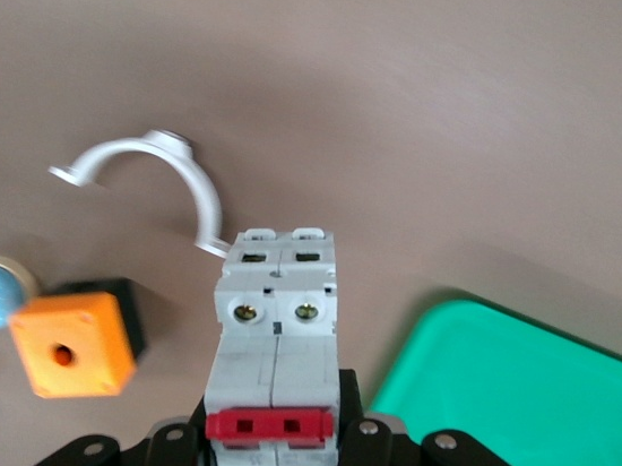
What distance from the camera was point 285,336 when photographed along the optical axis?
132 millimetres

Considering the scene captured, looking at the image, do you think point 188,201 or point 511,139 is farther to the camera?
point 188,201

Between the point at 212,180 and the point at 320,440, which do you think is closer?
the point at 320,440

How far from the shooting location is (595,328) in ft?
1.210

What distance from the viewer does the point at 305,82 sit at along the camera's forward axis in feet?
1.077

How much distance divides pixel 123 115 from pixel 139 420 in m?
0.305

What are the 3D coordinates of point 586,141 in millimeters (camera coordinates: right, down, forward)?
(206, -68, 323)

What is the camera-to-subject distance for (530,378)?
39.0 centimetres

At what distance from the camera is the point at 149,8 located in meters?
0.322

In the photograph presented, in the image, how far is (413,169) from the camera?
34.1 centimetres

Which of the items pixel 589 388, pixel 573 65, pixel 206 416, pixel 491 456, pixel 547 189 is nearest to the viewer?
pixel 491 456

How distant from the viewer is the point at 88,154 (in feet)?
1.134

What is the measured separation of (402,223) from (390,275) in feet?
0.153

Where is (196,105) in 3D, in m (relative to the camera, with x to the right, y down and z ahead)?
(-0.089, -0.099, 0.341)

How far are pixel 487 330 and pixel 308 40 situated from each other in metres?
0.281

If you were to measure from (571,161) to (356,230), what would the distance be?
171 mm

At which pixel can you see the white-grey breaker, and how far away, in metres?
[276, 334], 0.133 metres

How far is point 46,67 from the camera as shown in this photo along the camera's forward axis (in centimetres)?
34.2
